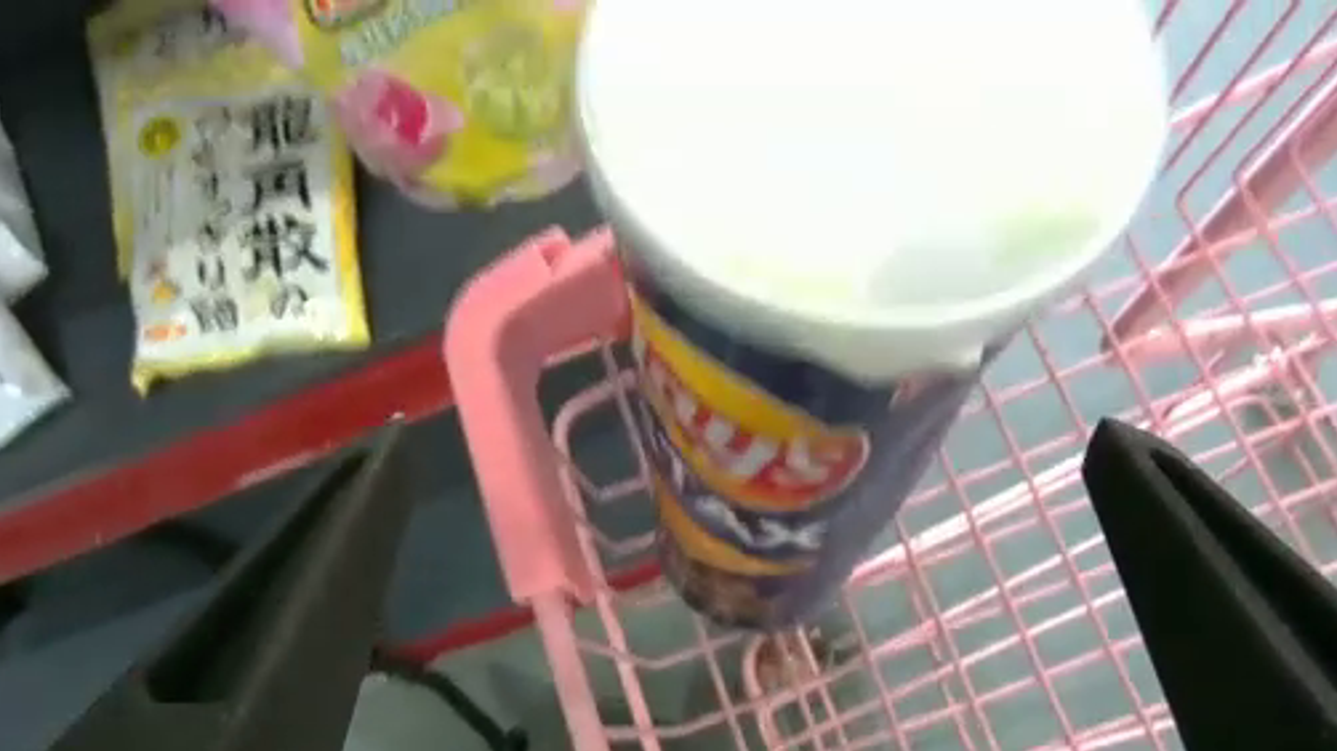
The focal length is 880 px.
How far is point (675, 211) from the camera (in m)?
0.097
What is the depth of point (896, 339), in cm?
9.4
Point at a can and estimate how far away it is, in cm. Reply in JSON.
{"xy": [832, 296], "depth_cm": 9.3}
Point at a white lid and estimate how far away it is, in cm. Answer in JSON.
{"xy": [874, 161], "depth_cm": 9.5}
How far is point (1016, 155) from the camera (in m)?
0.094
